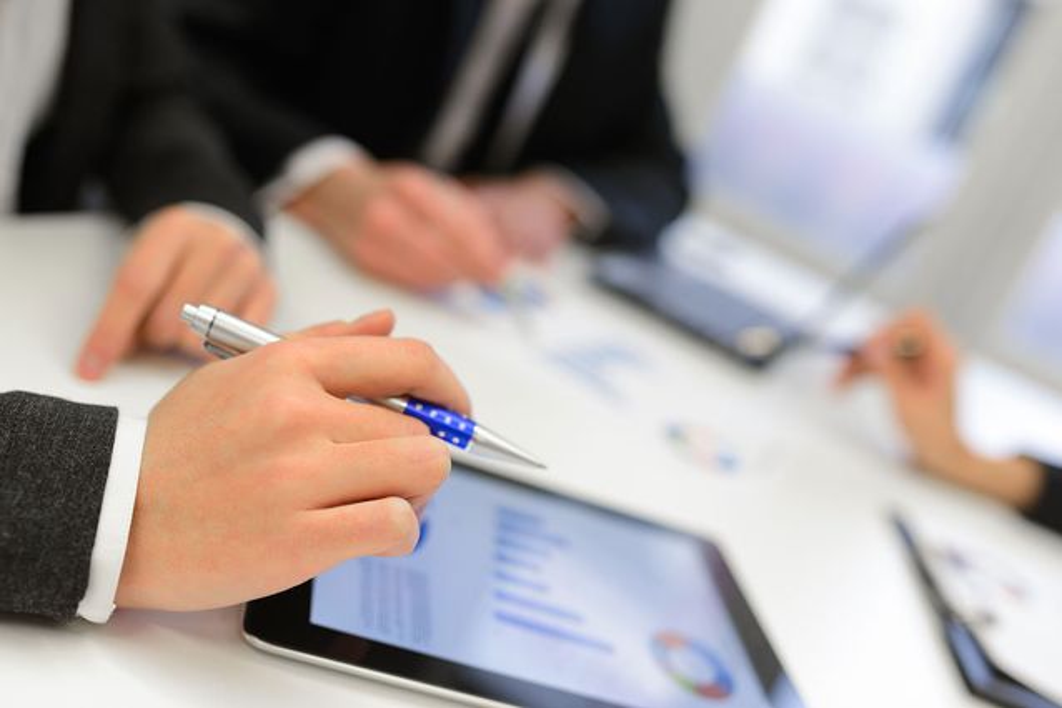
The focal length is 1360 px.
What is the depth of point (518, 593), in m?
0.592
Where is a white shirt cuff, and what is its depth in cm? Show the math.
Location: (114, 520)
Opposite edges: (95, 620), (133, 418)
Size in the image = sqrt((133 - 95)^2 + (620 - 418)^2) = 206 px
Physical size: about 7.5 cm
Distance = focal length * physical size / size in the image = 1360 * 7.5 / 206 = 49.5 cm
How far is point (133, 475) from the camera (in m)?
0.505
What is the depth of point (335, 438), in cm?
52.3
